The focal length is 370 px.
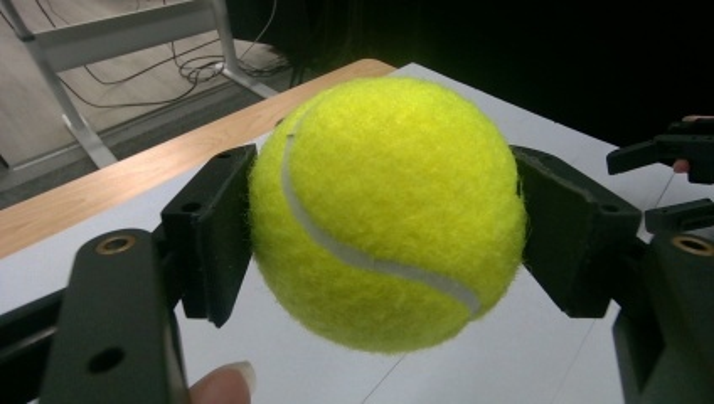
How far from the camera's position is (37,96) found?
179.7 centimetres

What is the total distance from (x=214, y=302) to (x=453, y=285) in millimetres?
54

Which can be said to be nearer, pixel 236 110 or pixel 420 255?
pixel 420 255

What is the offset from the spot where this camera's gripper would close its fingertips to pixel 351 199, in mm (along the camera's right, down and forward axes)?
(-6, 4, -29)

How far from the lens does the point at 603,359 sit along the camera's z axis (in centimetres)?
27.1

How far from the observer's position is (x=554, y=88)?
1.077 metres

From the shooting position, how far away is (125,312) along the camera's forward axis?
0.187 feet

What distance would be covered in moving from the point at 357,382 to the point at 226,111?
68.07 inches

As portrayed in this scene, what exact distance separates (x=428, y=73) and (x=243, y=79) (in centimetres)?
157.5

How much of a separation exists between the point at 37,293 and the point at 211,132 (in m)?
0.272

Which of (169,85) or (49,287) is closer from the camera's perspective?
(49,287)

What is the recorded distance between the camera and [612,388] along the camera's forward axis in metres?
0.256

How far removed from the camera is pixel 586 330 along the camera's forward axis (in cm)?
28.6

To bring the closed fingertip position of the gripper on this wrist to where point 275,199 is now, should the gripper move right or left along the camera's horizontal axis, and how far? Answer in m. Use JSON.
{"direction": "left", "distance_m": 0.024}

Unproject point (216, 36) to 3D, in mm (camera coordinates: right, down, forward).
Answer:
(-927, -1095, 2394)

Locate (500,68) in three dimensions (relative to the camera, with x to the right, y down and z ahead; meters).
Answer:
(0.477, -0.445, 1.207)

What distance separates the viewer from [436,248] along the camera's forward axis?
0.258 feet

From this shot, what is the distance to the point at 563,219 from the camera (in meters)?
0.084

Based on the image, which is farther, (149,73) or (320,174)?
(149,73)

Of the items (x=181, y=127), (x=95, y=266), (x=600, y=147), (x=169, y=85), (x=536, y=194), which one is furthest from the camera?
(x=169, y=85)

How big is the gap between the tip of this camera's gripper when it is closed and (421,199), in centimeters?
3.1

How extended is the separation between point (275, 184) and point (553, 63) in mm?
1194

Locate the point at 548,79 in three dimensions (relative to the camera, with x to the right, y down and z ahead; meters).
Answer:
(0.569, -0.365, 1.082)

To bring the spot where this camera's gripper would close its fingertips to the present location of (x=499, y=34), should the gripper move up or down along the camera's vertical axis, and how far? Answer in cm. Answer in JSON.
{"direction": "up", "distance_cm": 53.2}

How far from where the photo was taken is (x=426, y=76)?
23.19 inches

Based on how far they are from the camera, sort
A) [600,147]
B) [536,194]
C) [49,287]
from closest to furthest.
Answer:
[536,194] → [49,287] → [600,147]

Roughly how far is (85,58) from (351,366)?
1.757m
